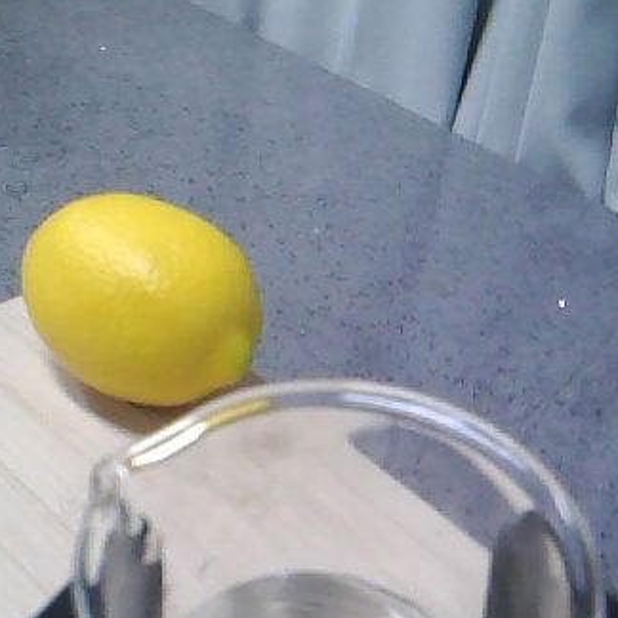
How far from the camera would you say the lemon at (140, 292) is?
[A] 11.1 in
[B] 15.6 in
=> A
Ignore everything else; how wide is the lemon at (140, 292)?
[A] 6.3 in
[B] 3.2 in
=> B
